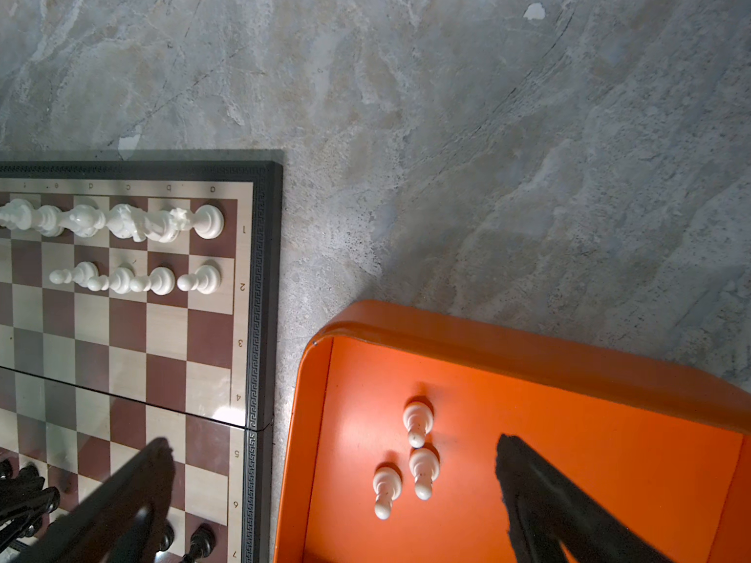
In the camera picture, the jaws need to travel toward the white pawn at (386, 482) by going down.
Compared with the jaws, the board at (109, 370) is off to the left.
Measured along the approach axis, the fingertips are short of the board by 0.109 metres.
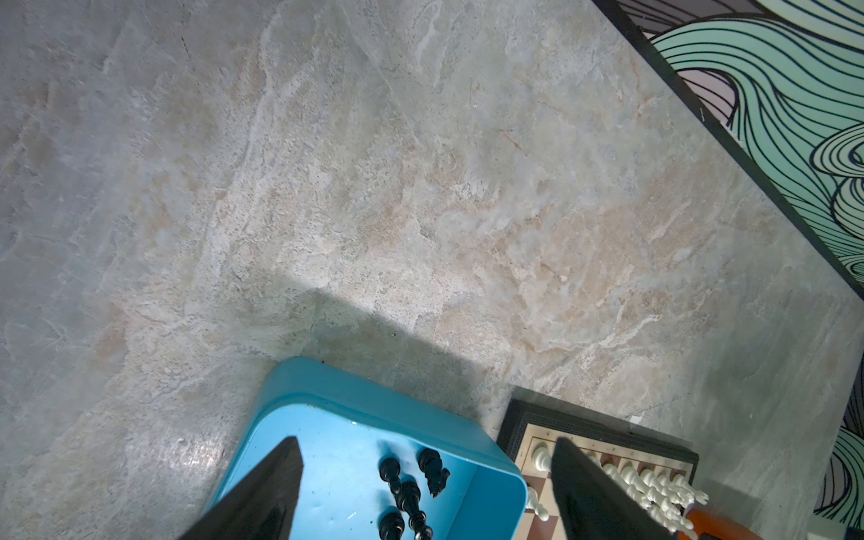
In the camera picture, the jaws need to travel toward the white pawn at (544, 518) by going down.
Compared with the jaws, the white pawn at (544, 518) is off to the right.
Measured along the approach axis, the fingertips are short of the white pawn at (544, 518) by 0.075 metres.
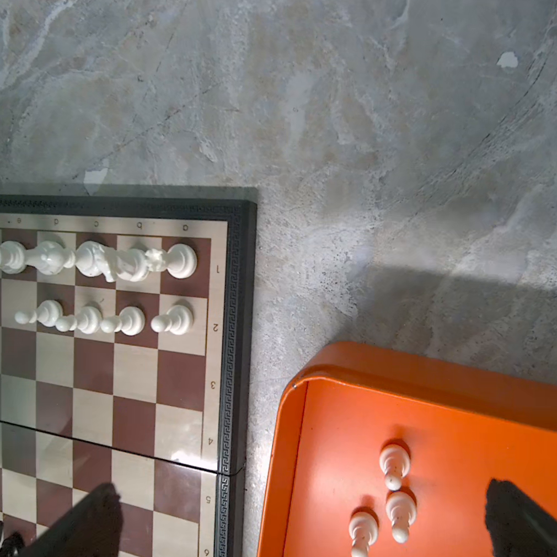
Compared with the jaws, the white pawn at (173, 321) is off to the left.
Measured along the approach axis, the fingertips are short of the board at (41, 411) by 0.128 metres.
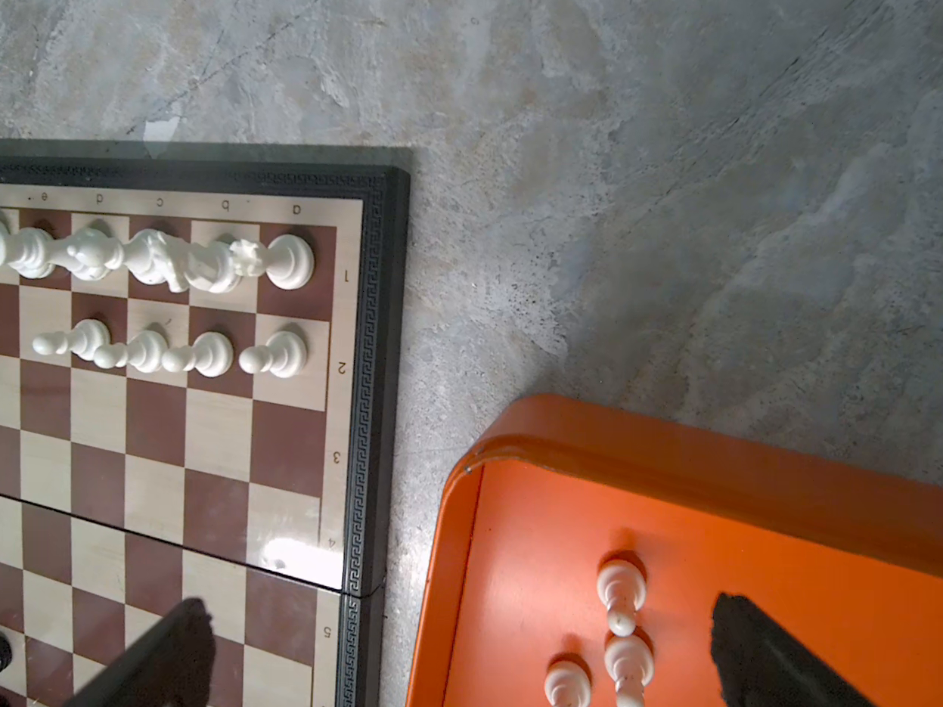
Compared with the jaws, the white pawn at (567, 680) is off to the right.
Measured along the approach axis, the fingertips are short of the board at (214, 485) by 0.096 metres.
